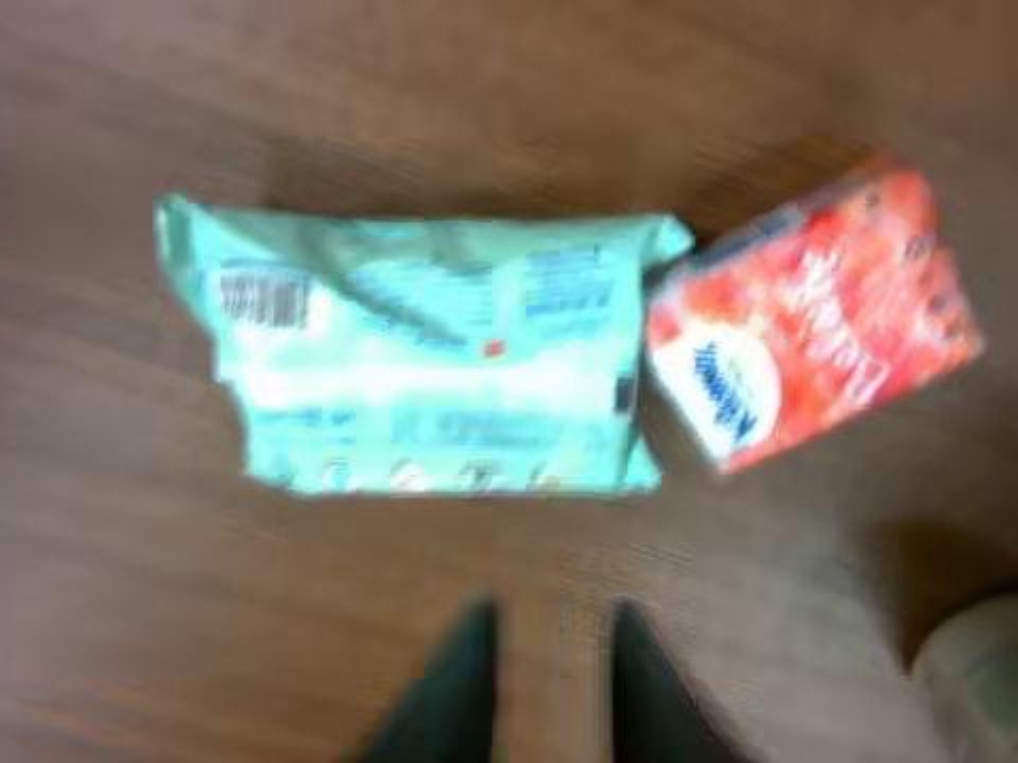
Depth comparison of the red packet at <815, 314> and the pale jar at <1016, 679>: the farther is the pale jar.
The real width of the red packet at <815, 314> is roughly 7.2 cm.
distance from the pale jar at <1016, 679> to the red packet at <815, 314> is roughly 14.0 cm
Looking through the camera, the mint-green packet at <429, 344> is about 16.1 cm away.
